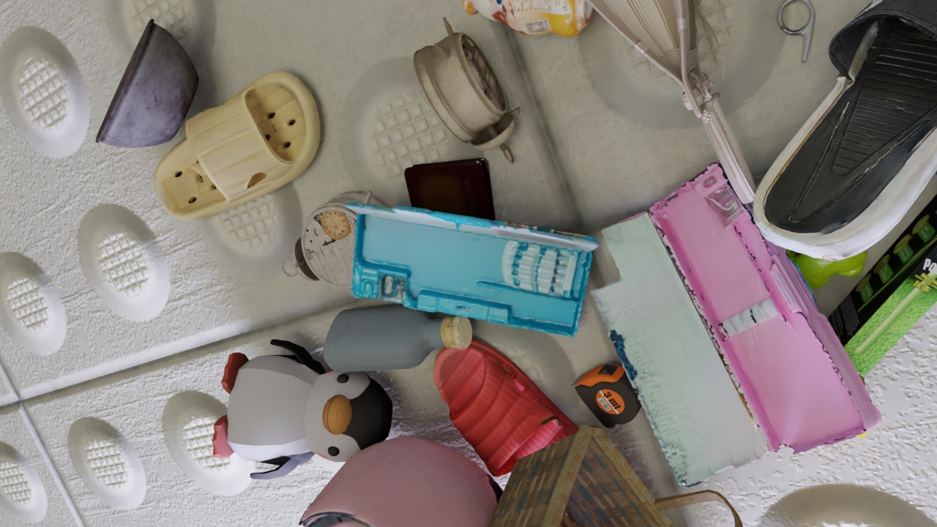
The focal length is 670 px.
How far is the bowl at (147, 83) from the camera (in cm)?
73.5
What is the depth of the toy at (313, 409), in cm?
78.5
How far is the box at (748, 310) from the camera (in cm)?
55.2
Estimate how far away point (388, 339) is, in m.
0.697
